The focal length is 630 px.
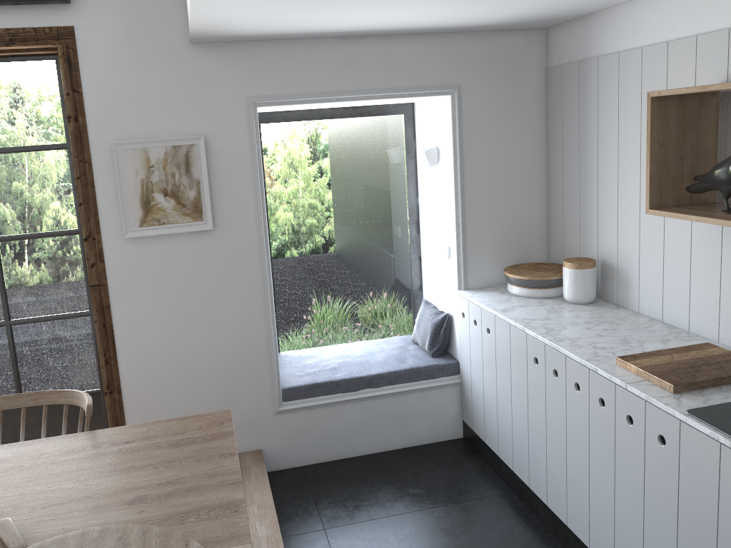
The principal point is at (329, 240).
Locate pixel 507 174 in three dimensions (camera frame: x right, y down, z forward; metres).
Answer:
(0.99, -0.37, 3.51)

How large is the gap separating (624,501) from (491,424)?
1061 mm

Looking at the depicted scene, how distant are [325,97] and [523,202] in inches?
50.1

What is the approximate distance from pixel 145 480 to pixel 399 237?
8.50 feet

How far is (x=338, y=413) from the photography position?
11.5 ft

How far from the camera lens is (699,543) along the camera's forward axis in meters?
1.90

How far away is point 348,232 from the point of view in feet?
13.1

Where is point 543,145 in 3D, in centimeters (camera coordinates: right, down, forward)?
(120, -53, 353)

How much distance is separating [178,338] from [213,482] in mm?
1607

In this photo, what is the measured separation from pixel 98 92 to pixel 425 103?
6.02 ft

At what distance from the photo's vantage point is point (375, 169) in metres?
3.97

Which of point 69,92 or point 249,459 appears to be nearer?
point 69,92

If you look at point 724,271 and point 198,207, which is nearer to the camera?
point 724,271

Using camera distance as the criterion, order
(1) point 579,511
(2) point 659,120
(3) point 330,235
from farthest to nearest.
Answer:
(3) point 330,235 → (1) point 579,511 → (2) point 659,120

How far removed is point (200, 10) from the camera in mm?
2323

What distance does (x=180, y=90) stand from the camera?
3083 mm

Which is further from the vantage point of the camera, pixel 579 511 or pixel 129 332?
pixel 129 332

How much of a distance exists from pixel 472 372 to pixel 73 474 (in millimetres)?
2232

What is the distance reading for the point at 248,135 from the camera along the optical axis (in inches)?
125

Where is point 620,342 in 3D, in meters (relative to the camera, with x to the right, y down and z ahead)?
(1.18, 0.42, 2.56)

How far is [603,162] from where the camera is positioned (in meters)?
3.06

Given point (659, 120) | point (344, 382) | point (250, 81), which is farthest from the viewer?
point (344, 382)

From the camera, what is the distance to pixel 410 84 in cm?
332
